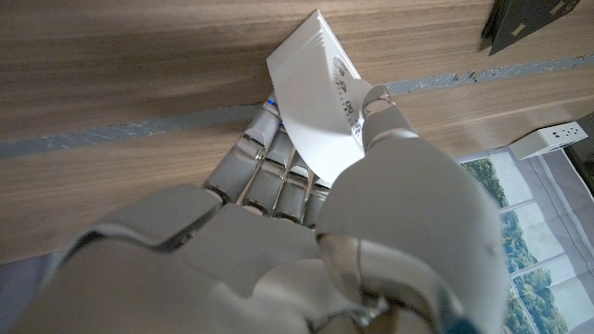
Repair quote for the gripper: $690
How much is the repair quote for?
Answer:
$690
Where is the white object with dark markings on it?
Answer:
It is in the grip of the robot hand, between the thumb and the fingers.
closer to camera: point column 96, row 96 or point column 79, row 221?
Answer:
point column 96, row 96
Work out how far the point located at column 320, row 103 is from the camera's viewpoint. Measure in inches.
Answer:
4.5
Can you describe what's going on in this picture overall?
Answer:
A grey mechanical hand is holding a small white item with dark markings. Behind it is a wood-grain surface crossed by a greyish strip, with a dark object at the top right. On the right side there is a white block with dark slots and what looks like a window or picture showing greenery.
